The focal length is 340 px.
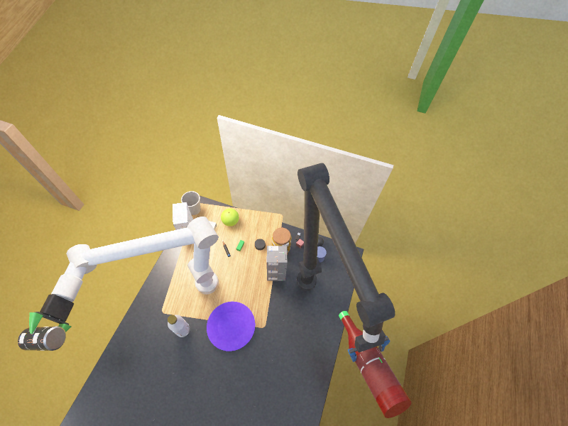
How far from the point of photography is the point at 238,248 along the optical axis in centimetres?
148.0

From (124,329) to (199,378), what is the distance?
1.160ft

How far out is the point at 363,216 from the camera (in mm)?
1883

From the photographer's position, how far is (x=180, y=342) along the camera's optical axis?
1.293 metres

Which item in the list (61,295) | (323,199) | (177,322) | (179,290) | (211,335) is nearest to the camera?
(323,199)

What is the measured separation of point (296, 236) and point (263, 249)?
16.0 cm

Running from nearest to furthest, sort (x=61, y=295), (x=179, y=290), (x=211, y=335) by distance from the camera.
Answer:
(x=61, y=295) < (x=211, y=335) < (x=179, y=290)

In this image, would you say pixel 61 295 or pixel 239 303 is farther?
pixel 239 303

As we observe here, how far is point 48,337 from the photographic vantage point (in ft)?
3.159

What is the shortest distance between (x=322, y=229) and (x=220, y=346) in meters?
1.083

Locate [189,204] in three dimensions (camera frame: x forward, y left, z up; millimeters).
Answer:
(1587, 440, 38)

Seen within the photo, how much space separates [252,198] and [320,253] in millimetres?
822

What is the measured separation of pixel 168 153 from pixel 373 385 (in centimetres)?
231.9

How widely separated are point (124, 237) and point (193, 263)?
1299mm

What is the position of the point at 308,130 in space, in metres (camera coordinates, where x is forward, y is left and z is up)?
(2.852, -0.206, 0.689)

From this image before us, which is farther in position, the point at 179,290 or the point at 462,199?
the point at 462,199

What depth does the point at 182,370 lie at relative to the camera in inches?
48.95

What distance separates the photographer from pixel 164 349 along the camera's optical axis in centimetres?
127.8

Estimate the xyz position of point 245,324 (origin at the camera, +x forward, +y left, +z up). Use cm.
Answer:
(132.9, 15.2, -43.8)

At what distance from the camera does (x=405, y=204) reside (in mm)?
2507

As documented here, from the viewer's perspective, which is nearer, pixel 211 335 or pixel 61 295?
pixel 61 295

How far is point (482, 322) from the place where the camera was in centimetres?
128.0

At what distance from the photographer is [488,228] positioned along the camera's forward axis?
2.426 m
